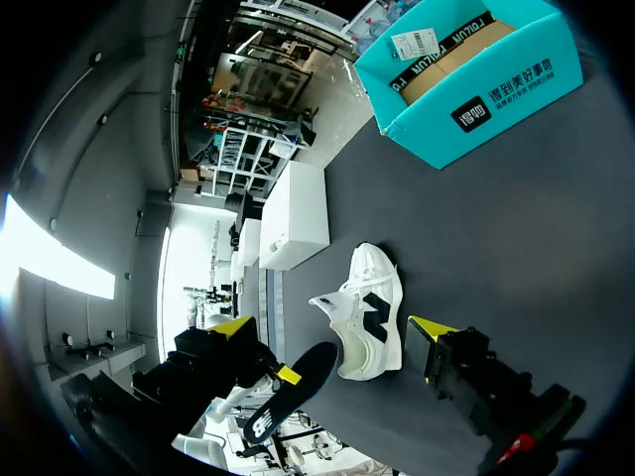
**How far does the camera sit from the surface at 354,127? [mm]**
Somewhere near 2083 mm.

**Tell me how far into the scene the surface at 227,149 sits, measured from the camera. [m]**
Around 3.085 m.

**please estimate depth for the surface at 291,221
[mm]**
602 mm or so.

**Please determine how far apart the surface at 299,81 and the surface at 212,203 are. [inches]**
Looks like 142.7 in.

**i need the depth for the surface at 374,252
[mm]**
About 421 mm.

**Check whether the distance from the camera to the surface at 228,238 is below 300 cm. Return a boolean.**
false

